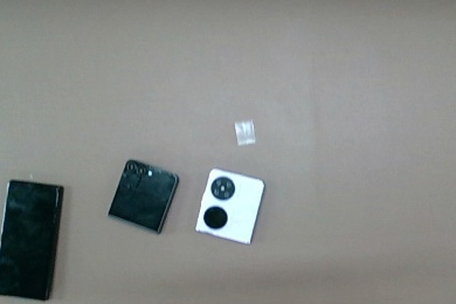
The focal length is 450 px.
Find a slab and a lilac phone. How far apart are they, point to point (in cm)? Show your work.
Slab: at (28, 240), depth ≈ 60.4 cm
Lilac phone: at (230, 205), depth ≈ 59.8 cm
Gap in the image plane ≈ 27.7 cm
Depth gap = 60.4 - 59.8 = 0.6 cm
Distance = √(gap in the image plane² + depth gap²) = √(27.7² + 0.6²) = 27.7 cm
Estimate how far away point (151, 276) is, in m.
0.616
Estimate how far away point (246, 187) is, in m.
0.598
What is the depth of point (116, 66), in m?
0.605
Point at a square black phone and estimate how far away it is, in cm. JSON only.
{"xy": [142, 195], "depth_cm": 59.8}
